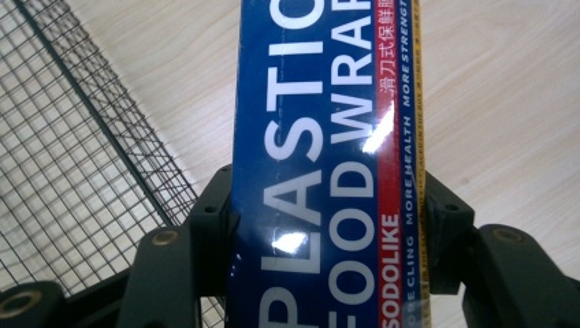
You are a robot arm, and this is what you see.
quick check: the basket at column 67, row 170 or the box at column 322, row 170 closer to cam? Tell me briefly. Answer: Going with the box.
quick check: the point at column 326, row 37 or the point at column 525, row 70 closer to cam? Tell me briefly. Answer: Going with the point at column 326, row 37.
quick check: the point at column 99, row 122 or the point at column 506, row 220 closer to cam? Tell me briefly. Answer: Going with the point at column 99, row 122.
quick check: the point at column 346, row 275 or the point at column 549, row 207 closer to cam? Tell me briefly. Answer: Going with the point at column 346, row 275.
